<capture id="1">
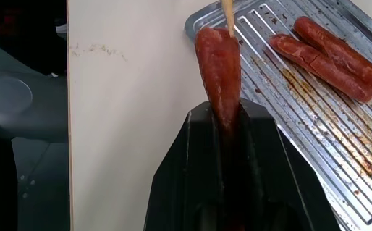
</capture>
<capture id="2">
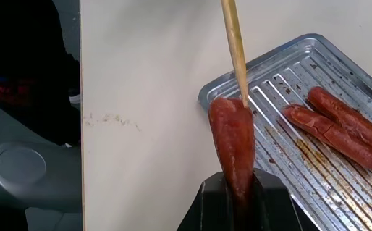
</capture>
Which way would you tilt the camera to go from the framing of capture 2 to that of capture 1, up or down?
down
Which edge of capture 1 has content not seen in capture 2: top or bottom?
bottom
